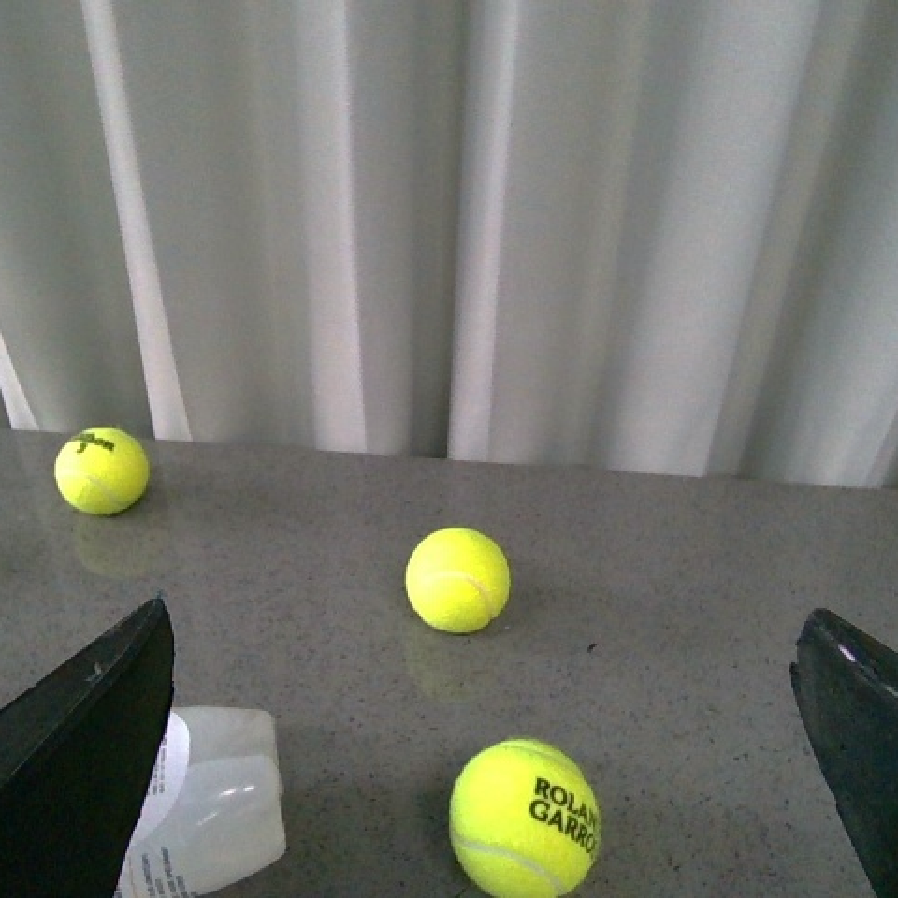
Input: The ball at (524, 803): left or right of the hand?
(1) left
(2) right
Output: 2
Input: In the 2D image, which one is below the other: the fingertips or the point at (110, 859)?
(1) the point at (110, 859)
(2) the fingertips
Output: 1
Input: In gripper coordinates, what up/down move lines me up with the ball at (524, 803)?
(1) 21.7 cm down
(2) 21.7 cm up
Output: 1
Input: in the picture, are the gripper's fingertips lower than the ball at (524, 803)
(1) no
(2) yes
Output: 1
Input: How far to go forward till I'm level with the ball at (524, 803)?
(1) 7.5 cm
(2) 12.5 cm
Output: 2
